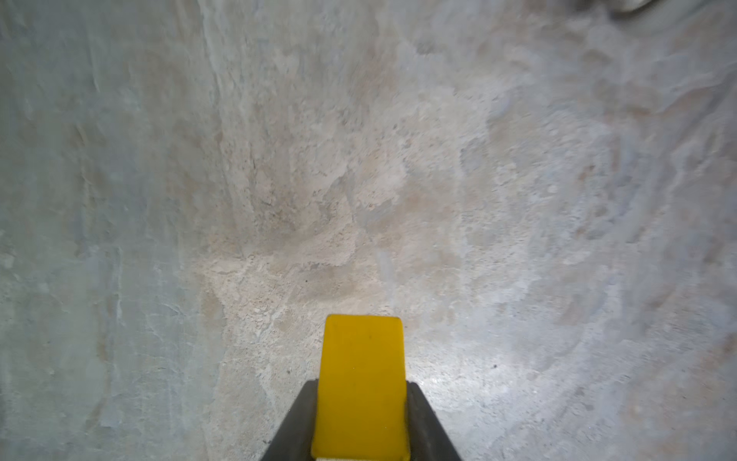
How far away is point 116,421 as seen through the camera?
6.62 inches

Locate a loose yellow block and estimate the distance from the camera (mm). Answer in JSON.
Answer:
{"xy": [363, 347], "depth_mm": 91}

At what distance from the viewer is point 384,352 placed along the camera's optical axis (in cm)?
8.9

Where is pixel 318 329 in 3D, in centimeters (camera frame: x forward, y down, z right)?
(16.6, 5.1, -2.5)

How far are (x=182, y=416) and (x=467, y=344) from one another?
193 millimetres

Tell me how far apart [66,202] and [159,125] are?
7.1cm

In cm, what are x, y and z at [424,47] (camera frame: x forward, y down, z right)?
(15.1, -10.8, 4.0)

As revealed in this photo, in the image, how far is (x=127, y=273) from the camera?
15.9 cm

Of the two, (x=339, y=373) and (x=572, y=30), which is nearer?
(x=339, y=373)

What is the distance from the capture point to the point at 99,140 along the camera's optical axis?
0.493 feet

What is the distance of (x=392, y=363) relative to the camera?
8.8cm

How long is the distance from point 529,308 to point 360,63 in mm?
179

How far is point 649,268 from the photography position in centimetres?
16.9

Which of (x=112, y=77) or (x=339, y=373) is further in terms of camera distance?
(x=112, y=77)

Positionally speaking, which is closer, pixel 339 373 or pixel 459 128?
pixel 339 373

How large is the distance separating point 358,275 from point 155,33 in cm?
17.4

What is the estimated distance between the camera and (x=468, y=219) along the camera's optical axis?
0.16m

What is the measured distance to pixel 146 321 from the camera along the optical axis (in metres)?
0.16
